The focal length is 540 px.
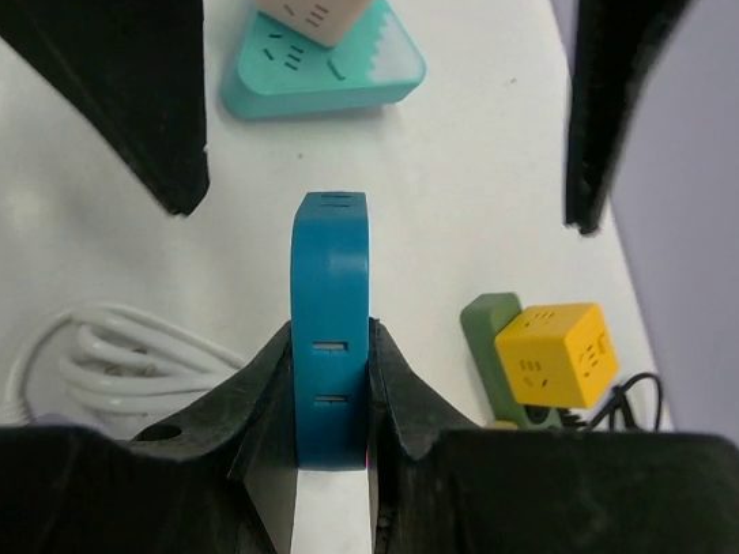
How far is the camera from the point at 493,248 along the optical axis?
47.6cm

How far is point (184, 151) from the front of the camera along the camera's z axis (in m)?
0.125

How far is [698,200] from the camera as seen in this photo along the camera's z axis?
580 millimetres

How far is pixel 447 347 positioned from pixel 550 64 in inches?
14.25

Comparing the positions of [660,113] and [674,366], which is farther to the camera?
[674,366]

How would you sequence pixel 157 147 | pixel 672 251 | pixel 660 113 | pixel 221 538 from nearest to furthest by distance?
1. pixel 221 538
2. pixel 157 147
3. pixel 660 113
4. pixel 672 251

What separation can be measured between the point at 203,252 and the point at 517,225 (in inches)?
12.50

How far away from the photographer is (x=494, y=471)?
0.107 ft

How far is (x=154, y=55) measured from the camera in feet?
0.375

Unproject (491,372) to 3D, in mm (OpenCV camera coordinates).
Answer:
(98, 76, 432)

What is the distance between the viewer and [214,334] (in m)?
0.292

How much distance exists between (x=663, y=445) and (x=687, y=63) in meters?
0.630

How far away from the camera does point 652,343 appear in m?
0.677

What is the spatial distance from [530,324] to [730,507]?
1.258ft

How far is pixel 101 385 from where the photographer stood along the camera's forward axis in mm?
216

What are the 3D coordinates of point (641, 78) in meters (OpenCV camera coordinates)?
(0.036, -0.026, 0.070)

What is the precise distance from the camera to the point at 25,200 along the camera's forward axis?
237 millimetres

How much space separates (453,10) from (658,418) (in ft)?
1.690

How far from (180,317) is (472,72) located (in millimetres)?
350

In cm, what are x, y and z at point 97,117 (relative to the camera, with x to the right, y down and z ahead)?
(-5.5, -3.2, 10.5)

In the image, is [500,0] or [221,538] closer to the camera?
[221,538]

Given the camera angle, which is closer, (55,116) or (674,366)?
(55,116)

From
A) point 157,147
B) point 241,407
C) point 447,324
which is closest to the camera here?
point 241,407
